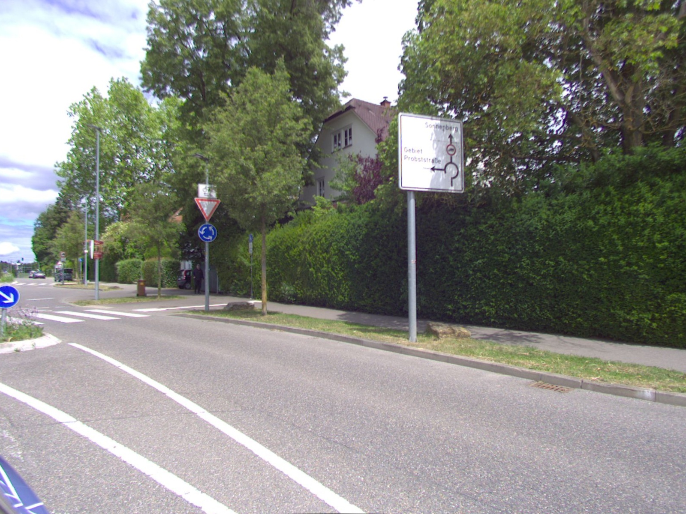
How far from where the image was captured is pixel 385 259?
1382 centimetres

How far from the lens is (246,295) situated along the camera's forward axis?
22239 mm

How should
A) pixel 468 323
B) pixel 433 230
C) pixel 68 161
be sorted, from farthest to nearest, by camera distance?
pixel 68 161, pixel 433 230, pixel 468 323

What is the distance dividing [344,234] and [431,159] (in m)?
6.97

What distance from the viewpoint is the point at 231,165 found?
38.5ft

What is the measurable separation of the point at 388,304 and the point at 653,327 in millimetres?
7074

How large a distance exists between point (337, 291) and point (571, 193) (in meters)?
8.40

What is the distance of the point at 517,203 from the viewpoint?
10.9 metres

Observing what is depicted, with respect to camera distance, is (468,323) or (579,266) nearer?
(579,266)

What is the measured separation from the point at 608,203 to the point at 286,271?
41.7 feet

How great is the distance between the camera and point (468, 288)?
1161 centimetres

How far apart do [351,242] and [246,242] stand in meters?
8.65

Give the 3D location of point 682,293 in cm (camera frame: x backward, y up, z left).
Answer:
(-808, -66, -636)

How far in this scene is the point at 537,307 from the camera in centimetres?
1016

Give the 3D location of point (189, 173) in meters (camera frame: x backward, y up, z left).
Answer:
(-22.60, 4.33, 8.15)

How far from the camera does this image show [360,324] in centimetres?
1185

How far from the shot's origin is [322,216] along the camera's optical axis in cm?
1955

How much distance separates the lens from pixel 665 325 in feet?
27.1

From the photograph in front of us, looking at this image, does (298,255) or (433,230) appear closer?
(433,230)

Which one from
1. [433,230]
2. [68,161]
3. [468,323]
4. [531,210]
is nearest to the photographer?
[531,210]

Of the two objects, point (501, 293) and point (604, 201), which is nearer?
point (604, 201)

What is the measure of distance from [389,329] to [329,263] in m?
5.89

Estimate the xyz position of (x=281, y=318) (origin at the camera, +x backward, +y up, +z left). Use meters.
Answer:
(-13.21, -1.83, 1.89)
